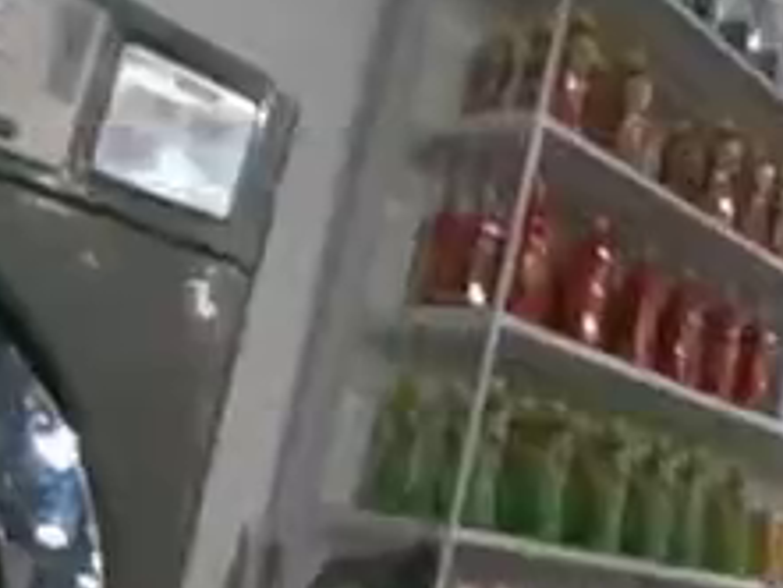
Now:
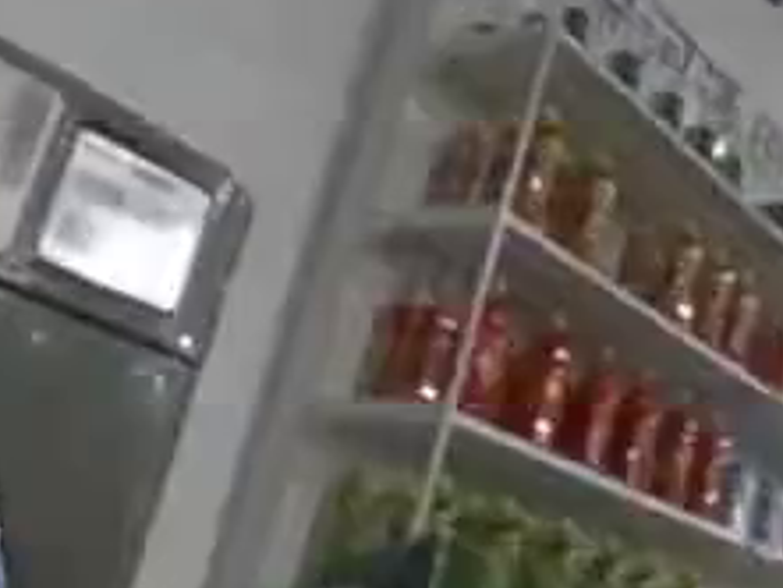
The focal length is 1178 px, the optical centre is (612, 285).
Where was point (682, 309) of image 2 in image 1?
[723, 206]
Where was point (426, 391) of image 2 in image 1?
[475, 295]
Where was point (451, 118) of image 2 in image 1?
[484, 21]
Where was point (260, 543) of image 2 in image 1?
[321, 452]
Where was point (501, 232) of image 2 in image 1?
[540, 134]
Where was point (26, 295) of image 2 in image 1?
[87, 208]
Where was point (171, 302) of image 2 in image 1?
[225, 211]
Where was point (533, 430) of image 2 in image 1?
[581, 330]
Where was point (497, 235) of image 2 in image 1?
[536, 138]
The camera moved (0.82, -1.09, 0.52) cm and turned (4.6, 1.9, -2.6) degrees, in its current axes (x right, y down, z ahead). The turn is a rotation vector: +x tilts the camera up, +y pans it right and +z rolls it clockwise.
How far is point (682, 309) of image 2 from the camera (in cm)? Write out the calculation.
Match in image 1: (723, 206)
Lens distortion: small
With the camera's turn undone = (723, 206) rotated by (-4.6, -1.9, 2.6) degrees = (685, 305)
Shift in y = 305 - 309 = -4 px, too small to triangulate
Estimated depth ≈ 234.7 cm
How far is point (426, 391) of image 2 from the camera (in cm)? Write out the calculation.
Match in image 1: (475, 295)
Lens distortion: small
With the camera's turn undone = (475, 295) rotated by (-4.6, -1.9, 2.6) degrees = (432, 383)
Shift in y = 383 - 391 = -8 px, too small to triangulate
Estimated depth ≈ 191.0 cm
